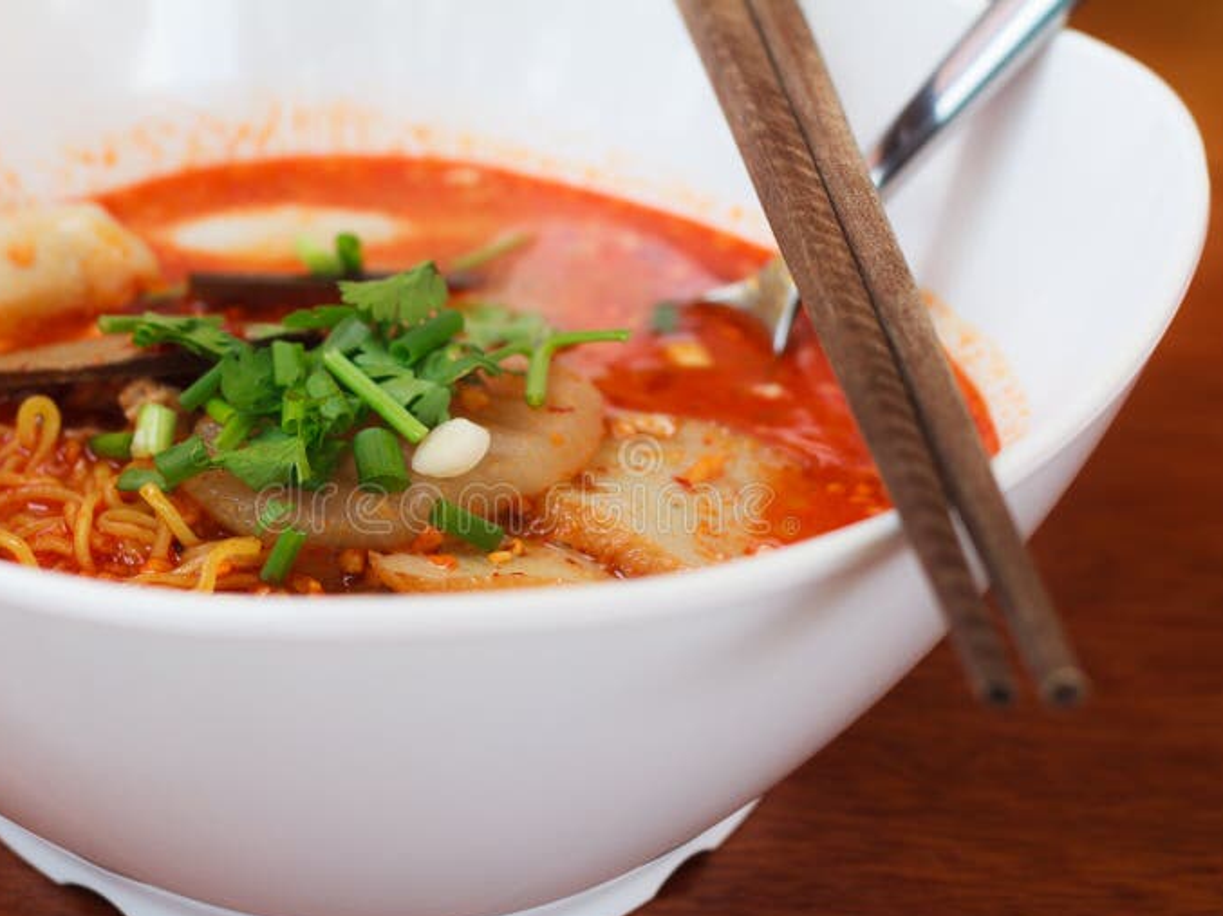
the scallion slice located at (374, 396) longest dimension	1.7cm
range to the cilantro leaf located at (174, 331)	31.7cm
